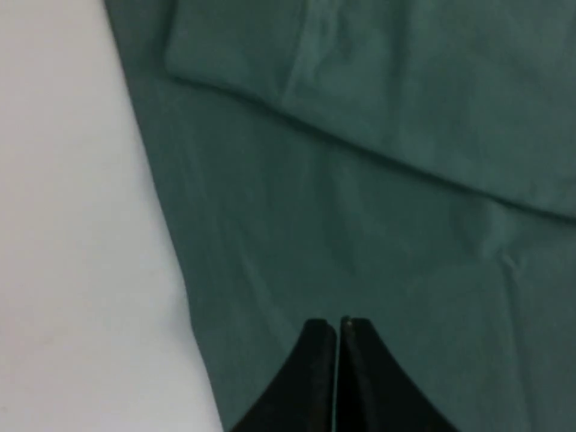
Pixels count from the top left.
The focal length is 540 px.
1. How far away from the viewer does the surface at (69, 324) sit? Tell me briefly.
About 28.5 centimeters from the camera.
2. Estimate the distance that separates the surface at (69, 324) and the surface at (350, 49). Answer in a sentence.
That's roughly 19.5 centimeters.
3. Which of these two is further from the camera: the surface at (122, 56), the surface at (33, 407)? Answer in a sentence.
That would be the surface at (33, 407).
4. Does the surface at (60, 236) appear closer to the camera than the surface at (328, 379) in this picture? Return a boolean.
false
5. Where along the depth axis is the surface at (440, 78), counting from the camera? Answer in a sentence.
It's roughly 24.0 centimeters from the lens.
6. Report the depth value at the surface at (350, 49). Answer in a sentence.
That's 24.0 centimeters.
